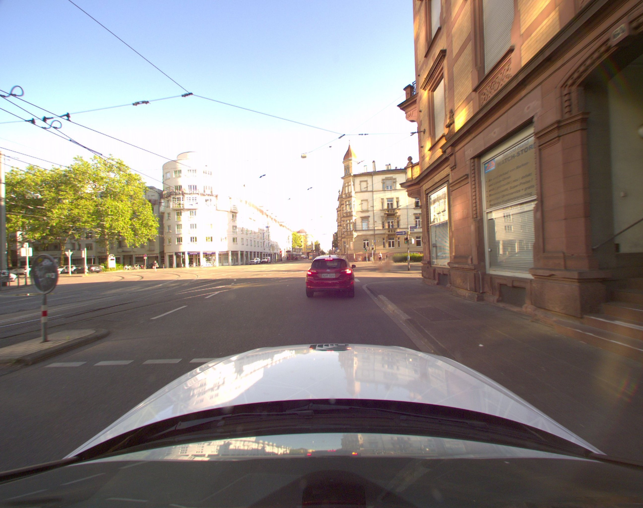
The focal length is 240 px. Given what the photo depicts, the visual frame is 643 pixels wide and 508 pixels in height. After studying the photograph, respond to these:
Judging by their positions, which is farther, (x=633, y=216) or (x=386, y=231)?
(x=386, y=231)

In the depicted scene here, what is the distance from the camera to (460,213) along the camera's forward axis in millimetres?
7243

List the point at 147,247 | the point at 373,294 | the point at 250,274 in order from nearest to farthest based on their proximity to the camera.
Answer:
the point at 373,294, the point at 250,274, the point at 147,247

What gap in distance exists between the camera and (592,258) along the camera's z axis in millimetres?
3970

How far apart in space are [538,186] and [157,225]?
58.5 m

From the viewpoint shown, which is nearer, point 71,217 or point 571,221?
point 571,221

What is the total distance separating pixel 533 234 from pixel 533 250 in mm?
325

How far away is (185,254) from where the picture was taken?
5102cm

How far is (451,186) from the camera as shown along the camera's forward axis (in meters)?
7.66

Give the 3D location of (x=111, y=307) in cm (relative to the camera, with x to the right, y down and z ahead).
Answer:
(-698, 175, 782)

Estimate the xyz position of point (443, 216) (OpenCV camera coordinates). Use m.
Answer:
(4.50, -1.38, 9.18)

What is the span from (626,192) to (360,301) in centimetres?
587

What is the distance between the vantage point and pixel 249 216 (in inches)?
2556

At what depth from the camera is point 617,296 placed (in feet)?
12.7

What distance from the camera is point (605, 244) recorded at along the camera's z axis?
159 inches

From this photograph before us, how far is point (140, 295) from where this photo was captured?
10.3m

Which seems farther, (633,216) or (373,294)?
(373,294)

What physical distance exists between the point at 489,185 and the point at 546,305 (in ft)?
10.8

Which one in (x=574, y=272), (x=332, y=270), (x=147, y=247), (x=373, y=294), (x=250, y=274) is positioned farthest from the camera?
(x=147, y=247)

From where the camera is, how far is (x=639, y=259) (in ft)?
13.2

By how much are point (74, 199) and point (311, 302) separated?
2279 inches

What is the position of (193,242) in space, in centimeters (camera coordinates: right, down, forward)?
(-2966, -229, 5380)

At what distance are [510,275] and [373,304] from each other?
3.52m
